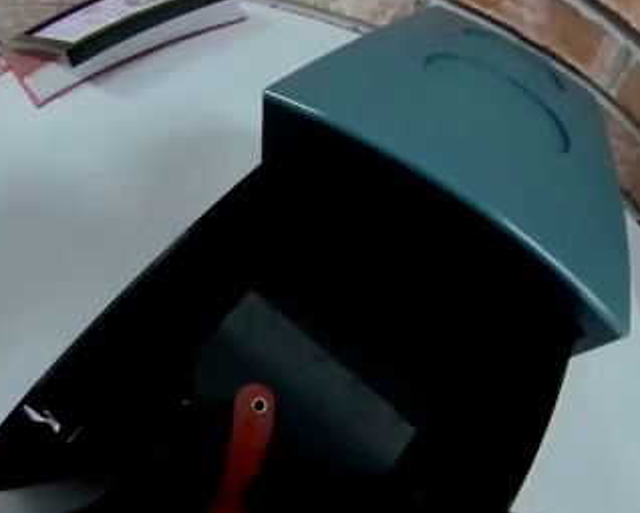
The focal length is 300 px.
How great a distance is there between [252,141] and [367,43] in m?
0.090

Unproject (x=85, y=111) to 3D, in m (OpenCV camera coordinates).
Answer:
(-0.179, -0.127, 0.191)

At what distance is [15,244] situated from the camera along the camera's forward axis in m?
0.122

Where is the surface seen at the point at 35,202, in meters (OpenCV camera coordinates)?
(-0.175, -0.043, 0.139)

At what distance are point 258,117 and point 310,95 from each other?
11.6 centimetres

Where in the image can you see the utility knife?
[238, 473]

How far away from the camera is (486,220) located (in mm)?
91

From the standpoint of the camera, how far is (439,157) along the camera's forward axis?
10.0 centimetres

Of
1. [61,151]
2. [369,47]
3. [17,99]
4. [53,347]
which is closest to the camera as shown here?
[53,347]

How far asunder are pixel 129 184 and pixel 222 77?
13.6cm

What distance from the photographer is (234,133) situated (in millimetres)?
195

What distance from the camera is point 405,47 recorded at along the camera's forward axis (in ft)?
0.495

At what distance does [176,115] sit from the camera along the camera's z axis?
19.8 cm

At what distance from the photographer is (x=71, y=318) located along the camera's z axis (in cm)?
11.0

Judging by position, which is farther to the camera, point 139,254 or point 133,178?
point 133,178

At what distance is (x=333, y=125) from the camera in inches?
3.97

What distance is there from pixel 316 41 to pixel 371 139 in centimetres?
27.7

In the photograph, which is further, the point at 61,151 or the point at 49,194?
the point at 61,151
